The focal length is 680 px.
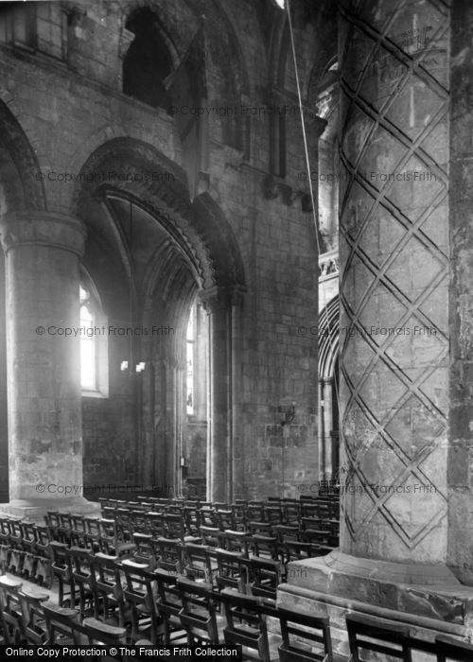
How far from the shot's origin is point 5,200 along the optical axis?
12.8m

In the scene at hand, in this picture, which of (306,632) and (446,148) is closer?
(306,632)

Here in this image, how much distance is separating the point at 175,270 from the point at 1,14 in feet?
40.0

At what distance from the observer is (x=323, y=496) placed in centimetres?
1416

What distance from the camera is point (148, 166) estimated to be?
50.6 ft

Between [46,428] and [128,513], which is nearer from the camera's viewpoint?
[128,513]

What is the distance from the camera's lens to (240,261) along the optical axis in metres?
16.8

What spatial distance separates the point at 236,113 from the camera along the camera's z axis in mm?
16938

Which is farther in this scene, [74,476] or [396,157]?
[74,476]

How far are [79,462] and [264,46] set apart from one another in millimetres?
11487

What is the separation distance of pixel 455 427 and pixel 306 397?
13473mm

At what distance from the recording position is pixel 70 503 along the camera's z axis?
40.1 feet

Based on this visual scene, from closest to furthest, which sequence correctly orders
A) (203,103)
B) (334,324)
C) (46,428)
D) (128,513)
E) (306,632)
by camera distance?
(306,632)
(128,513)
(46,428)
(203,103)
(334,324)

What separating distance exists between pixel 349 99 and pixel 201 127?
1098 cm

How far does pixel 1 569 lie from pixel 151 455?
57.5 feet

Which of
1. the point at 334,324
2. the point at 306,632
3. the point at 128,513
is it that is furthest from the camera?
the point at 334,324

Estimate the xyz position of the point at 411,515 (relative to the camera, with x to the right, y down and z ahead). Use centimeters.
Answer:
(119, 126, 464)

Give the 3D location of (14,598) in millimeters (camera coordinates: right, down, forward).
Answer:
(-1571, 1893, 4816)

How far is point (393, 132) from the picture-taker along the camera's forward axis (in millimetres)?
4879

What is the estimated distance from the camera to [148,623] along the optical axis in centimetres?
625

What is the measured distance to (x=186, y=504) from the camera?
12648mm

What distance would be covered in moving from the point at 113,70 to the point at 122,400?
11960 millimetres

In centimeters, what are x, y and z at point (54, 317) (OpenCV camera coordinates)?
(-337, -25, 1258)
